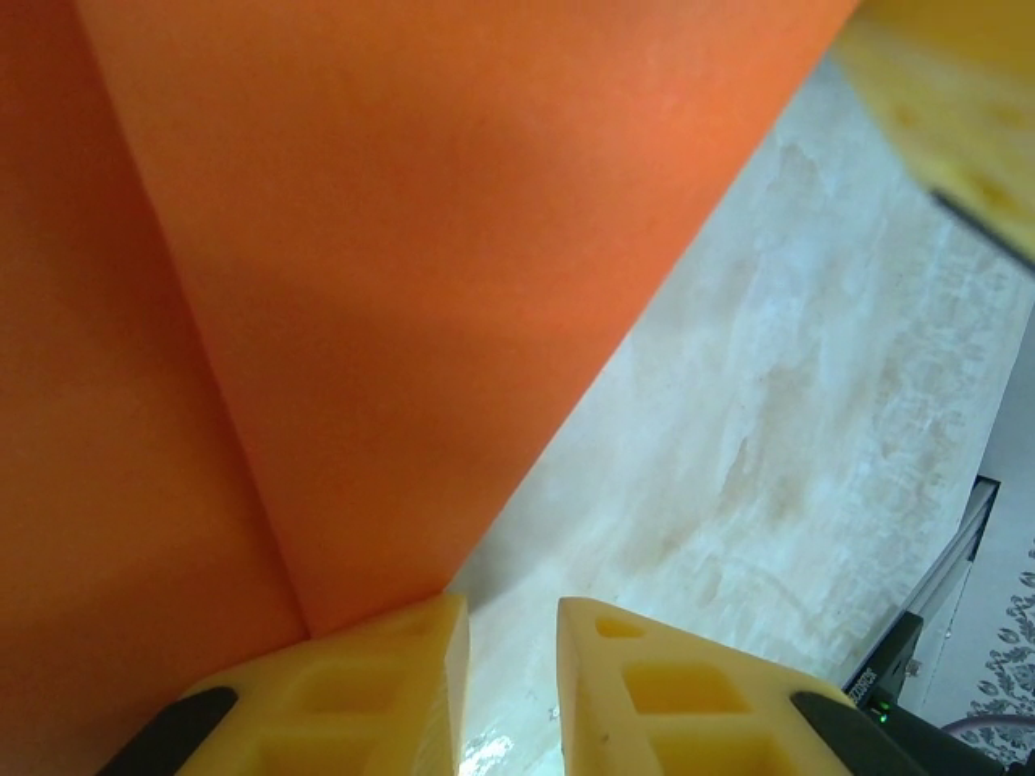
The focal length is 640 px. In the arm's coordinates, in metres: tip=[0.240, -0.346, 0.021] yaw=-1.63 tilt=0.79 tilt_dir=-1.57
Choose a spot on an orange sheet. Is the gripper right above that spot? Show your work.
Orange sheet: at (426, 206)
Spot straight below the gripper: (483, 604)
Gap right in the image ~ -0.011 m
Gap up in the image ~ 0.060 m
Image right, in the arm's axes = (cos(yaw), sin(yaw)) = (cos(-1.63), sin(-1.63)) = (-0.059, -0.998)
Image up, in the arm's axes = (-sin(yaw), cos(yaw)) = (0.998, -0.059)
Move = gap right * image right + gap up * image up = -0.011 * (-0.059, -0.998) + 0.060 * (0.998, -0.059) = (0.061, 0.007) m
New position = tip + move = (0.240, -0.346) + (0.061, 0.007) = (0.301, -0.339) m
Length of the move = sqrt(0.061**2 + 0.007**2) = 0.061 m
Lined up (within 0.02 m)? 0.061 >= 0.02, so no
